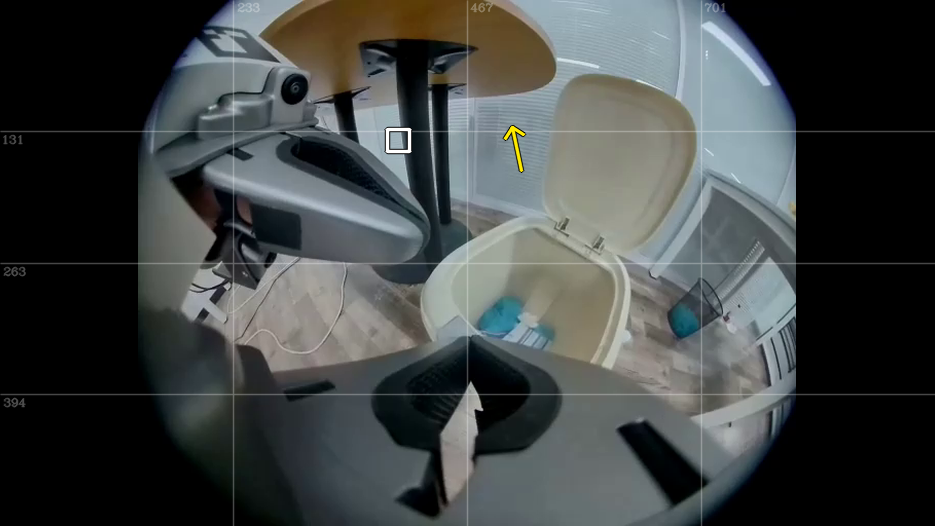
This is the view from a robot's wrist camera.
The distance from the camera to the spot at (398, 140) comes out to 112.3 centimetres.
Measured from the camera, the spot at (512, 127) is 70.0 centimetres away.
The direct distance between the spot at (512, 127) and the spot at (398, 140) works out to 102.4 centimetres.
